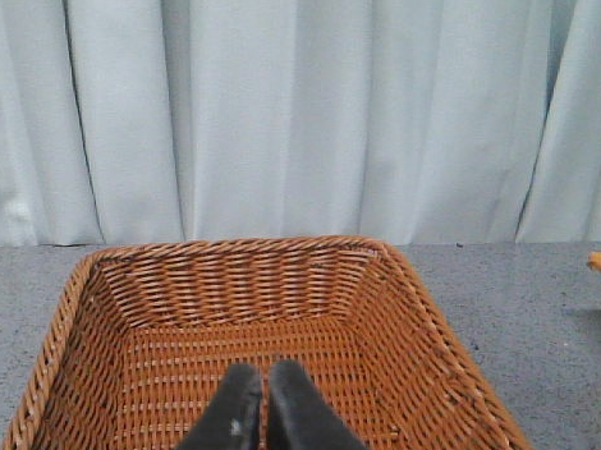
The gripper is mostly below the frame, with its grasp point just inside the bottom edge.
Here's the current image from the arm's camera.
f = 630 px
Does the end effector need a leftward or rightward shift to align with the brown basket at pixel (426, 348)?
Right.
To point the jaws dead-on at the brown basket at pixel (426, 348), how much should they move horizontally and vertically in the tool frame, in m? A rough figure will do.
Right: 0.10 m / down: 0.11 m.
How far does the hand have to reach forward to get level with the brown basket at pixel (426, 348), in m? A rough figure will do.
0.24 m.
